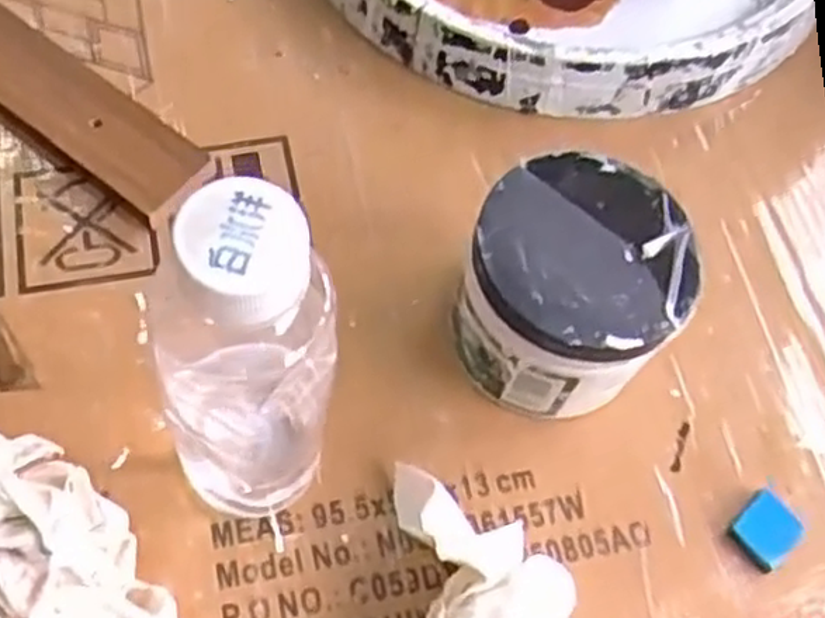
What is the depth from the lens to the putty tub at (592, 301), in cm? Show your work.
Edge pixels: (577, 152), (577, 418)
Physical size parallel to the image plane ≈ 10.5 cm
Size in pixels = 418 − 152 = 266 px
Focal length ≈ 940 px
Distance = focal length × physical size / size in pixels = 940 × 10.5 / 266 = 37.1 cm
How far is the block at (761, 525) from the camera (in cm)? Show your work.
Edge pixels: (742, 507), (790, 554)
Physical size parallel to the image plane ≈ 2.7 cm
Size in pixels = √((790 − 742)² + (554 − 507)²) = 67 px
Distance = focal length × physical size / size in pixels = 940 × 2.7 / 67 = 37.9 cm
